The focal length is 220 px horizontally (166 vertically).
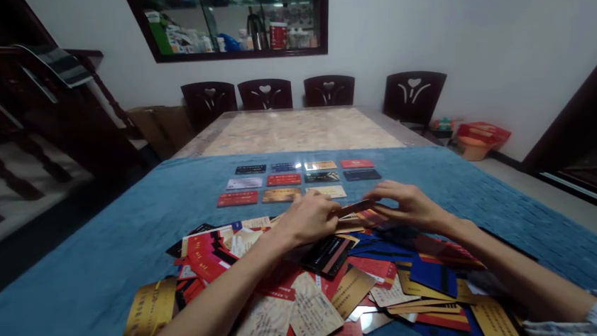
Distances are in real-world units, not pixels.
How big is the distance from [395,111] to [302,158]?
1.534 metres

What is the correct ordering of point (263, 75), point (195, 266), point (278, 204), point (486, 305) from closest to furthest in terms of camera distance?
point (486, 305) < point (195, 266) < point (278, 204) < point (263, 75)

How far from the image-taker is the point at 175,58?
1725mm

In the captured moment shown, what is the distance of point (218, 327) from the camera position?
0.702 ft

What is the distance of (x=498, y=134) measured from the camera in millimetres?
1912

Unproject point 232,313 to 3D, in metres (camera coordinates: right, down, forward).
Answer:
(-0.068, 0.203, 0.228)

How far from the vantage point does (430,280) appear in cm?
27.9

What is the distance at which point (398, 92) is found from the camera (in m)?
1.771

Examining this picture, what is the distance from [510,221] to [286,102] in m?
1.735

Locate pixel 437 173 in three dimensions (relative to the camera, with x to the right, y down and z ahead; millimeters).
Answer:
(366, 20, 581)

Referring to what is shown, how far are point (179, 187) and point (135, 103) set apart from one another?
77.91 inches

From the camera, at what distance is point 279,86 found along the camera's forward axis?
70.82 inches

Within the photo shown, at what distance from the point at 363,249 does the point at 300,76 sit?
183.0 cm

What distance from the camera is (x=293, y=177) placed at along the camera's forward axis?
0.578m

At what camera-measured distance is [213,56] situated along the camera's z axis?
5.662 ft

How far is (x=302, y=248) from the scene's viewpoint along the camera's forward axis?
0.341 meters

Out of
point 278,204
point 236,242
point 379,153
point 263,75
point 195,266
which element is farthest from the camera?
point 263,75

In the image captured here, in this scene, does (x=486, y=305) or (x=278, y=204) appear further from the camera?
(x=278, y=204)

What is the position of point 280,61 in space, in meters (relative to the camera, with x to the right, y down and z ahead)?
(-0.134, -1.077, 1.734)

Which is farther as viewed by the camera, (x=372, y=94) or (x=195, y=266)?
(x=372, y=94)

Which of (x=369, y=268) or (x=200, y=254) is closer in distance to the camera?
(x=369, y=268)

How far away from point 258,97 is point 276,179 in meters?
1.496

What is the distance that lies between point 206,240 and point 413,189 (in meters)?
0.357
